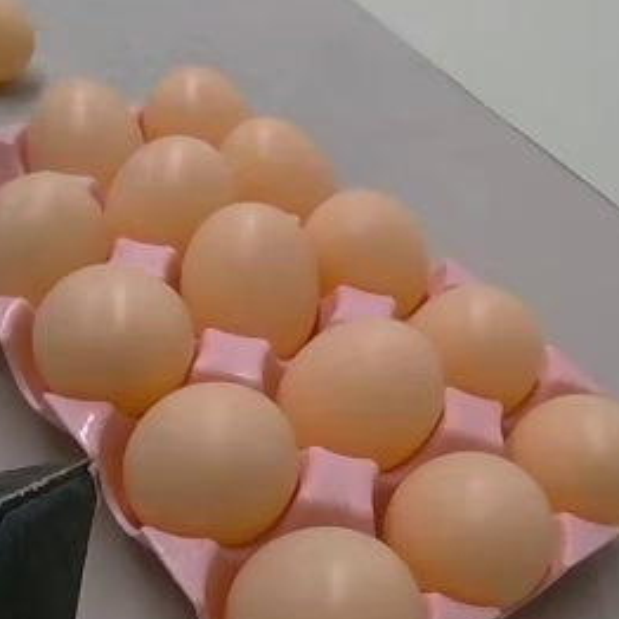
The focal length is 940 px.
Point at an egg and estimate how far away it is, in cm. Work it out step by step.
Position in the image: (324, 617)
Opposite edges: (225, 617), (426, 617)
Size in the image = 426 - 225 = 201 px
Real size ~ 4.3 cm
Distance = focal length * real size / size in the image = 940 * 4.3 / 201 = 20.1 cm
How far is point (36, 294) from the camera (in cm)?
25.8
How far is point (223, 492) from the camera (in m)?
0.209
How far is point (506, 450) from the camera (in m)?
0.252
